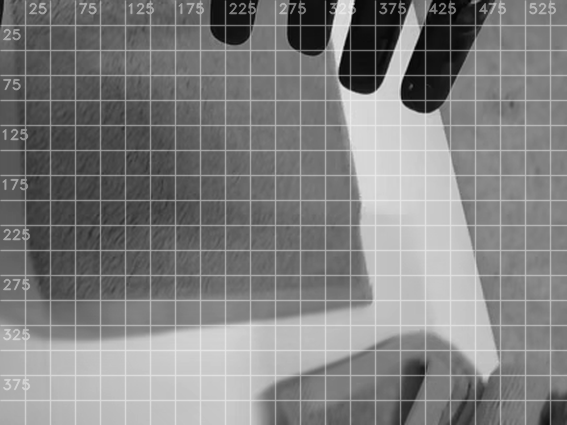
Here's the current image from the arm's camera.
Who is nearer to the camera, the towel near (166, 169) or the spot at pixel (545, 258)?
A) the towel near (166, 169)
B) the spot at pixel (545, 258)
A
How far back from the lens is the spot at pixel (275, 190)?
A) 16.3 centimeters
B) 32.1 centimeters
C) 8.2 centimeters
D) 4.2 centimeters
B
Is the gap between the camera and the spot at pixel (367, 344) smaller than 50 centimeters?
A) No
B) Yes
B
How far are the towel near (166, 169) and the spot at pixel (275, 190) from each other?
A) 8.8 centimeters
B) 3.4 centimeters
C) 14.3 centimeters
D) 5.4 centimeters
A
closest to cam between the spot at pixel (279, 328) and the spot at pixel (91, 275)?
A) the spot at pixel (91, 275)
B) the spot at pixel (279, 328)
A
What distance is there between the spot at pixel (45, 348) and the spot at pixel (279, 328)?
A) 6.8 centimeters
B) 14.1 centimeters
B
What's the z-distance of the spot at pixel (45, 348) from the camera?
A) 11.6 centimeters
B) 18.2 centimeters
B
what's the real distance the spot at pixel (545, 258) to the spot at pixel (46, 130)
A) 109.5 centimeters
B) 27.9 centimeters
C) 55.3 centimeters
C
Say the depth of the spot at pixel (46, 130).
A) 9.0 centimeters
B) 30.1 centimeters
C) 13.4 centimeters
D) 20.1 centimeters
D
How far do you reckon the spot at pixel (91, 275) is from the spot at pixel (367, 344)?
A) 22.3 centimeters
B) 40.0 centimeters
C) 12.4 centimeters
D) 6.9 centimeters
A
